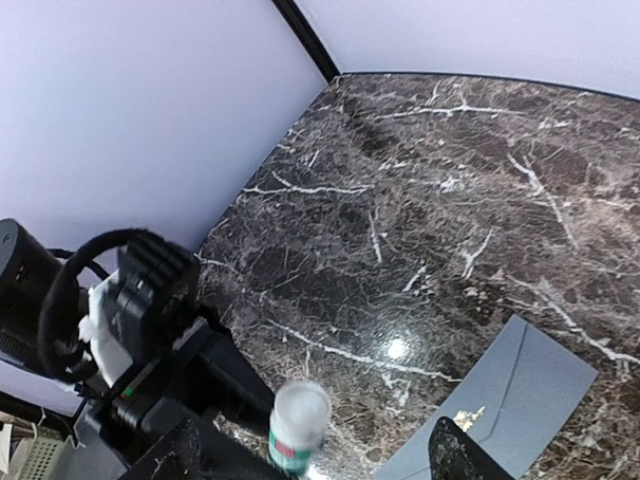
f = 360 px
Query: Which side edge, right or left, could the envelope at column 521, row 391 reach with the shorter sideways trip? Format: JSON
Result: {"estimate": "right"}
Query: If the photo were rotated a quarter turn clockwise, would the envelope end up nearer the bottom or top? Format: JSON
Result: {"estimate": "bottom"}
